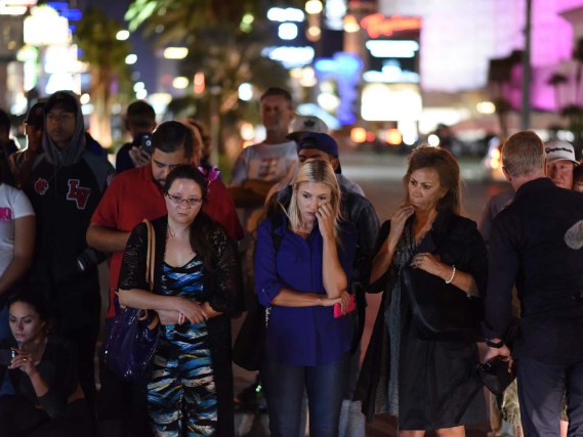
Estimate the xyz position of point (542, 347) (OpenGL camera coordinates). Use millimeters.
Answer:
(1217, -626, -10181)

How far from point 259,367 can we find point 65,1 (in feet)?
120

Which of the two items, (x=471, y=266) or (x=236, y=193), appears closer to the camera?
(x=471, y=266)

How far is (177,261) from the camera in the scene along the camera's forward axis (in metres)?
10.7

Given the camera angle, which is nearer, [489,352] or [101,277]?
[489,352]

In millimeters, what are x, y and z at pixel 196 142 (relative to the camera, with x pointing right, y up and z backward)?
(-563, 448, -12425)

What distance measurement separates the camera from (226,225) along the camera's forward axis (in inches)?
485

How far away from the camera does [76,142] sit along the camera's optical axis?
45.7ft

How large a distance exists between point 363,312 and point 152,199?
139 cm

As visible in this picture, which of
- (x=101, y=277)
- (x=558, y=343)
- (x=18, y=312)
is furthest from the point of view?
(x=101, y=277)

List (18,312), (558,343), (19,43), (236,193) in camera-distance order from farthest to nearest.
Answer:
(19,43), (236,193), (18,312), (558,343)

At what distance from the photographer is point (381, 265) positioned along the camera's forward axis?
446 inches

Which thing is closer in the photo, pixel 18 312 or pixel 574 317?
pixel 574 317

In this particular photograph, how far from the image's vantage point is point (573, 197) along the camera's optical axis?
1030 cm

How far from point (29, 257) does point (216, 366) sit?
2.82 m

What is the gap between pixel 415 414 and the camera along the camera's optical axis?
11169 millimetres

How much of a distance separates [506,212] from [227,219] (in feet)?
8.12

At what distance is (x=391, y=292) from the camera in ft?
37.6

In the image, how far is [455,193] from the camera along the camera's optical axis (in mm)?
11300

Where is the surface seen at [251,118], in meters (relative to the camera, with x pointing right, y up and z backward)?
(-1.42, 3.58, -74.95)

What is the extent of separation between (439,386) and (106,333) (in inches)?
72.3

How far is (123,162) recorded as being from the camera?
49.1 ft

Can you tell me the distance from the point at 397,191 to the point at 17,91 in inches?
606
